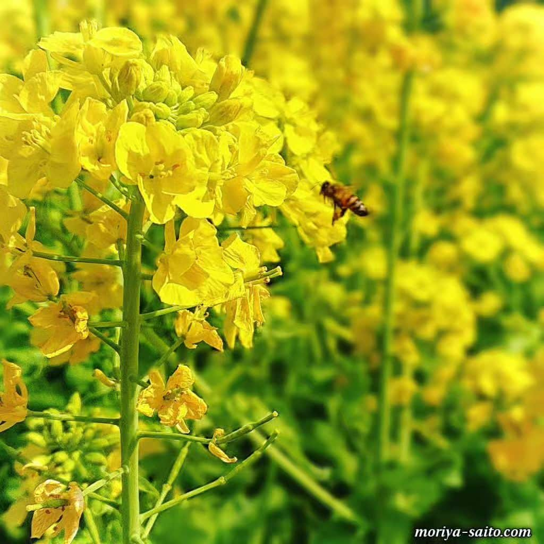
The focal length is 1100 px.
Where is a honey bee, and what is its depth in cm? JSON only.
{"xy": [342, 200], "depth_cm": 24.2}
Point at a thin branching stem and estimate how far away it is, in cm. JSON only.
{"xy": [214, 482], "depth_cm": 18.5}
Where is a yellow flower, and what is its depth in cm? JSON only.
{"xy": [249, 297], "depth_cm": 18.9}
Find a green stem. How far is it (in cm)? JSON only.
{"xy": [392, 270], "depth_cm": 40.3}
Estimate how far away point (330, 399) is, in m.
0.406
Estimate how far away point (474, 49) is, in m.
0.504
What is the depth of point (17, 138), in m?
0.174
